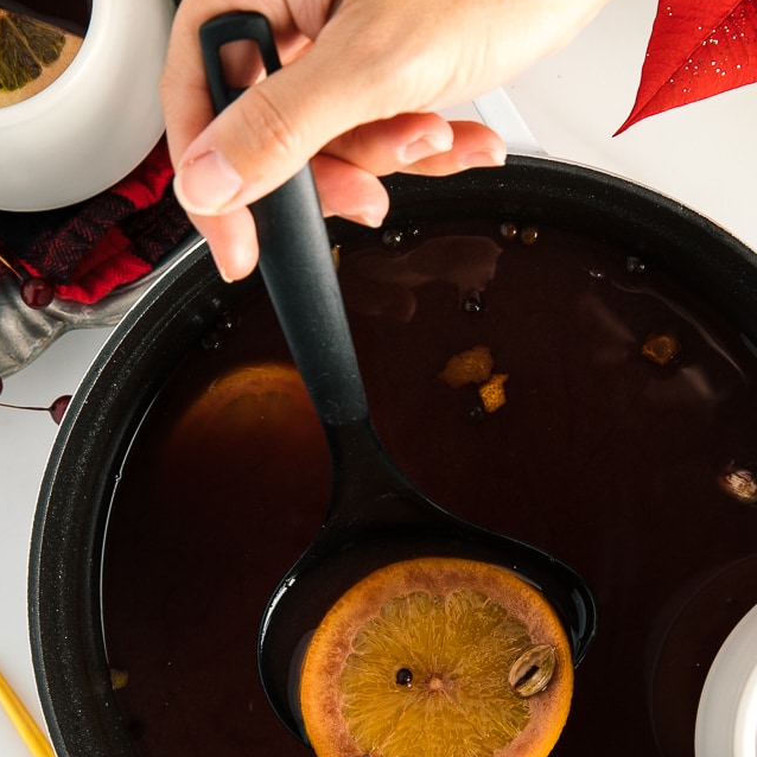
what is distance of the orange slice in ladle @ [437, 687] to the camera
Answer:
About 46.0 cm
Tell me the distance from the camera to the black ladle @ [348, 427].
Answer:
About 43.6 cm
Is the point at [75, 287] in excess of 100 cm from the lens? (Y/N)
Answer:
N
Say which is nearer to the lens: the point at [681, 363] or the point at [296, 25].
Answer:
The point at [296, 25]
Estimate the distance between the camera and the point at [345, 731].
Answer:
About 46.0 cm
